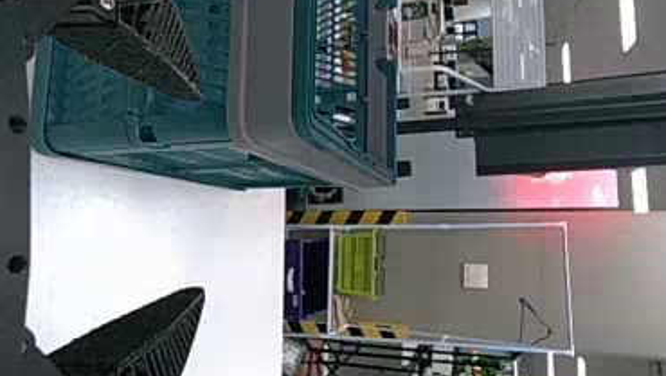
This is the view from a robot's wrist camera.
The camera sees the spot at [324, 207] at a depth of 2.42 m.
The range from the camera to the spot at [342, 326] is 2.05 m.
Compared with the spot at [238, 209], the spot at [472, 245] is farther from the lens by 1.47 m.
Depth comparison of the spot at [418, 209] and the spot at [555, 276]: the farther is the spot at [418, 209].
Between the spot at [418, 209] and the spot at [238, 209], the distance is 1.77 m.
The estimated depth of the spot at [652, 301] from the camera is 1.75 m.
